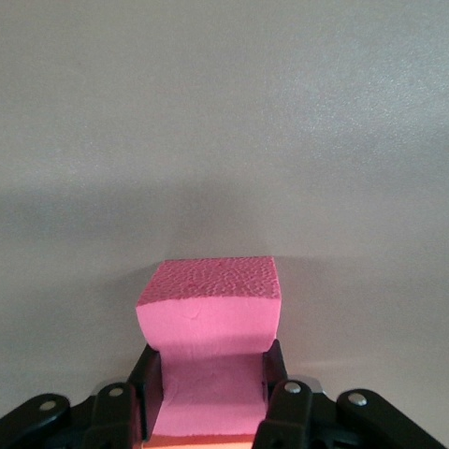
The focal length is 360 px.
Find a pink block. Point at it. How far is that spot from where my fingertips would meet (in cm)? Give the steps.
Where the fingertips would meet: at (213, 357), depth ≈ 16.4 cm
Pink block: at (209, 312), depth ≈ 13.6 cm
Ahead = object depth - fingertip depth = 13.6 - 16.4 = -2.8 cm
Right of the fingertips ≈ 0.0 cm
Down from the fingertips ≈ -2.7 cm
Straight-line distance = √(ahead² + right² + down²) = √((-2.8)² + 0.0² + (-2.7)²) = 3.9 cm
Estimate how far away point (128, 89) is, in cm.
17.9
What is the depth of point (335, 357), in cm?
20.4
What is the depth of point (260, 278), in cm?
15.1
